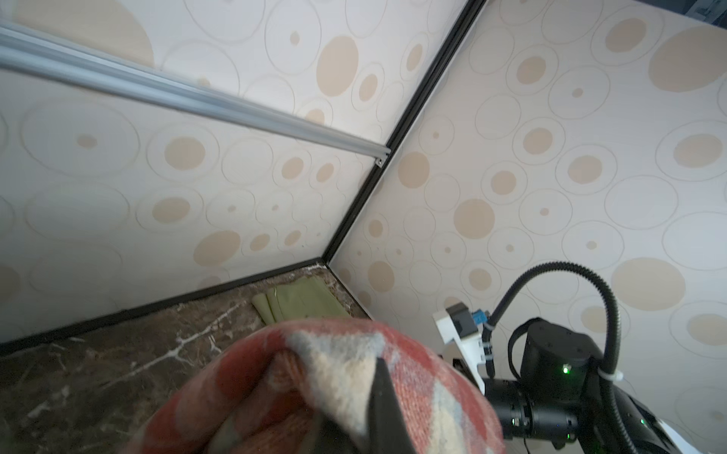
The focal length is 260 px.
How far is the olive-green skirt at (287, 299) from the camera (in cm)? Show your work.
Actual size ≈ 22.8 cm
Edges: (252, 303), (334, 295)
Size in the image = √((334 - 252)² + (303 - 295)²) = 82 px
Distance = focal length · actual size / size in the image = 260 · 22.8 / 82 = 72.3 cm
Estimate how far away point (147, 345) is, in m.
0.47
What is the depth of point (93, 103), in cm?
30.1
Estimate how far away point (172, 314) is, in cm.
52.8
